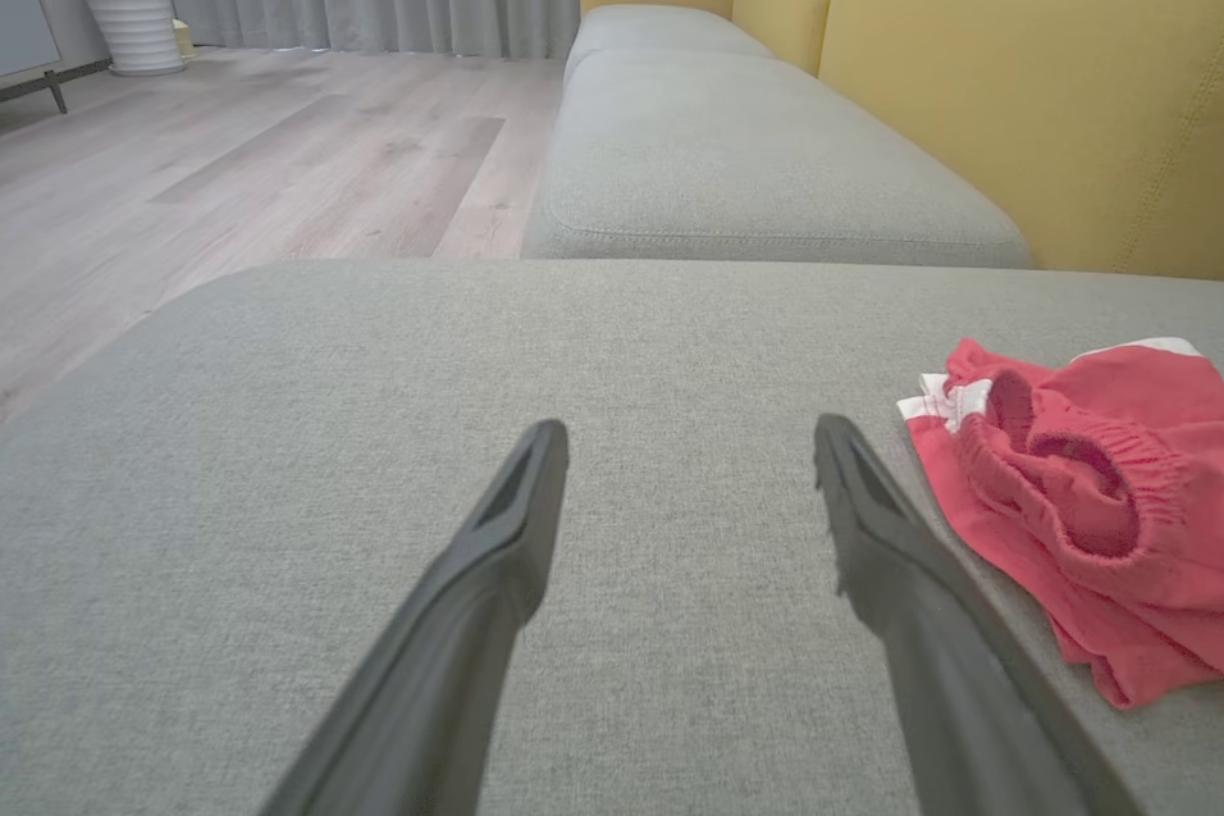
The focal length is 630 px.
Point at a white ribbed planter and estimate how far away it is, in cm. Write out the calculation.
Pixel: (132, 10)
Edge pixels: (101, 30), (171, 15)
Size in pixels = √((171 − 101)² + (30 − 15)²) = 72 px
Physical size ≈ 27.4 cm
Depth = focal length × physical size / size in pixels = 630 × 27.4 / 72 = 239.8 cm
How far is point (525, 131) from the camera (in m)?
2.143
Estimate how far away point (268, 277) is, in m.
0.429
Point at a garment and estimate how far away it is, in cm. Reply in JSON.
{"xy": [1207, 574], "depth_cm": 19.2}
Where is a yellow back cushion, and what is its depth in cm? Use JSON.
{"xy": [1163, 58], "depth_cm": 57.7}
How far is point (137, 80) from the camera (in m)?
2.469
